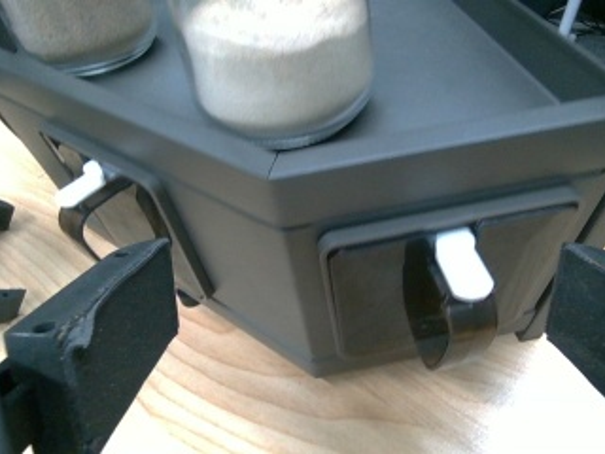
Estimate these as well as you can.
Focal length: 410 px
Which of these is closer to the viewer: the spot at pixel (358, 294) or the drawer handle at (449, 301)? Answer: The drawer handle at (449, 301).
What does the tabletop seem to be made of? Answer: Light-coloured wood or wood laminate
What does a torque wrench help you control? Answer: How tightly a bolt is turned
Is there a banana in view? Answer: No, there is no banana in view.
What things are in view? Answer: A dark grey unit with black handles and white tabs, two clear containers of pale grainy material, dark gripper fingers and a wood-look table.
